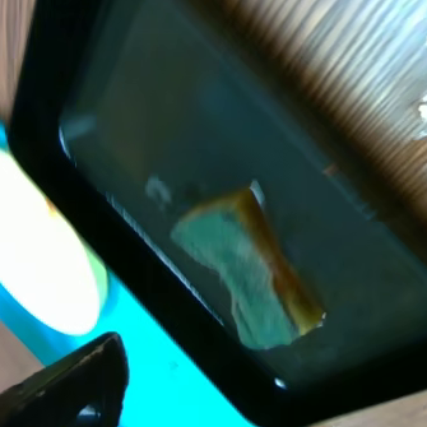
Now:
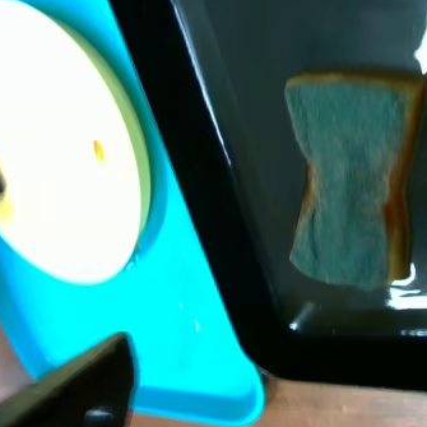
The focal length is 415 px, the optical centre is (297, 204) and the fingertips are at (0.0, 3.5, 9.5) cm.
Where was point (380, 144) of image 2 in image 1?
[241, 241]
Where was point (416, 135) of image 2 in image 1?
[263, 225]
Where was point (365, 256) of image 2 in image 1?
[273, 320]
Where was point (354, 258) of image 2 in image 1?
[269, 323]
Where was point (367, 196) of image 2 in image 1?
[253, 278]
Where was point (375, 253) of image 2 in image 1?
[277, 315]
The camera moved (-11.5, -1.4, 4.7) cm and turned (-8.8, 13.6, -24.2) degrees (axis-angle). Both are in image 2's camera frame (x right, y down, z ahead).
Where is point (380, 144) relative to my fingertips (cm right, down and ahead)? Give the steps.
In image 1: (241, 241)
Lens distortion: small
With the camera's turn undone = (241, 241) rotated by (8.8, -13.6, 24.2) degrees = (140, 129)
Parallax in x = 140 - 380 = -240 px
Pixels from centre = 140 - 297 = -157 px
Depth = (focal length * move right - pixels from centre * move ahead) / parallax = (415 * (-11.5) - (-157) * 4.7) / (-240) = (-4772.5 - (-737.9)) / (-240) = -4034.6 / (-240) = 16.8 cm
Right of the camera = (x - centre x) * depth / focal length = (380 - 297) * 16.8 / 415 = 3.4 cm
Down from the camera = (y - centre y) * depth / focal length = (144 - 204) * 16.8 / 415 = -2.4 cm
Offset = (right, down, depth) - fingertips = (3.4, -2.4, 16.8) - (0.0, 3.5, 9.5) = (3.4, -5.9, 7.3) cm
If I closed now, would that point be between the fingertips? no
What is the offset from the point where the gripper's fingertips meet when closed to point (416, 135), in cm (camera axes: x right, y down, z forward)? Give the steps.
In image 1: (263, 225)
Lens distortion: small
With the camera's turn undone = (263, 225) rotated by (8.8, -13.6, 24.2) degrees = (170, 124)
Parallax in x = 170 - 416 = -246 px
Pixels from centre = 170 - 297 = -127 px
Depth = (focal length * move right - pixels from centre * move ahead) / parallax = (415 * (-11.5) - (-127) * 4.7) / (-246) = (-4772.5 - (-596.9)) / (-246) = -4175.6 / (-246) = 17.0 cm
Right of the camera = (x - centre x) * depth / focal length = (416 - 297) * 17.0 / 415 = 4.9 cm
Down from the camera = (y - centre y) * depth / focal length = (135 - 204) * 17.0 / 415 = -2.8 cm
Offset = (right, down, depth) - fingertips = (4.9, -2.8, 17.0) - (0.0, 3.5, 9.5) = (4.9, -6.3, 7.5) cm
If I closed now, would that point be between the fingertips? no
